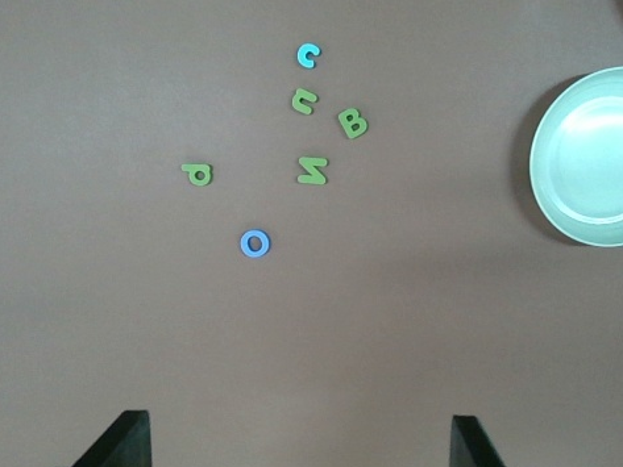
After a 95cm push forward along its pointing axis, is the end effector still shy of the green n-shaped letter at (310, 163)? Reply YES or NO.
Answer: NO
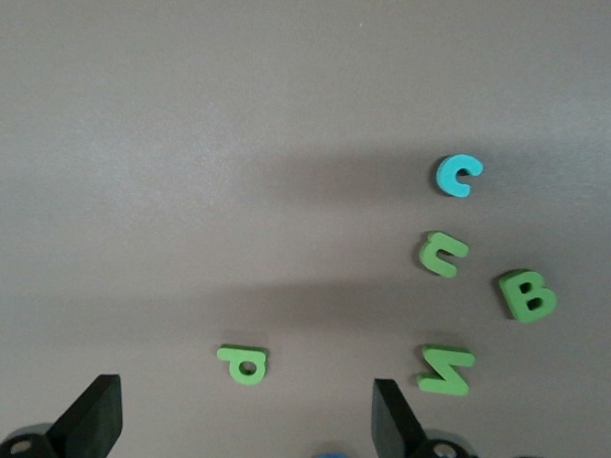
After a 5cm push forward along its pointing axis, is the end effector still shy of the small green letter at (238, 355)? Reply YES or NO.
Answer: YES
